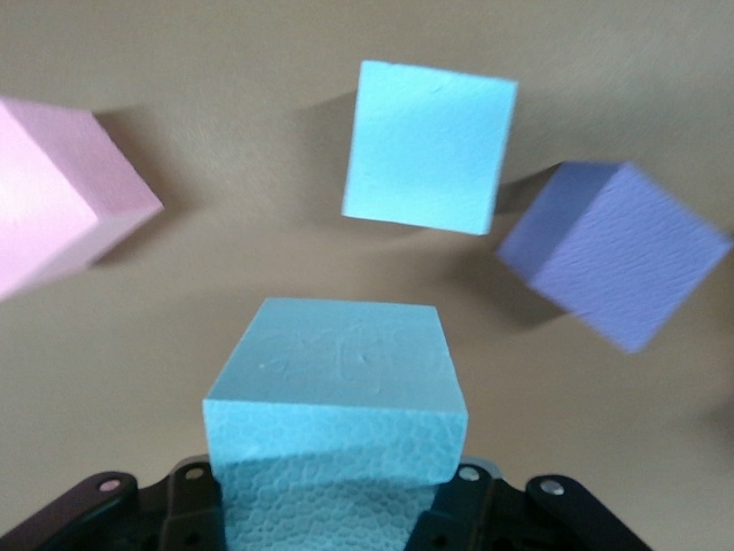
(1) Someone wants to drag the light blue block at (431, 126) to the pink cube at (75, 198). Do they drag it right or left in the picture?
Solution: left
(2) width of the light blue block at (431, 126) more than 0.09 metres? Reply YES or NO.
Solution: NO
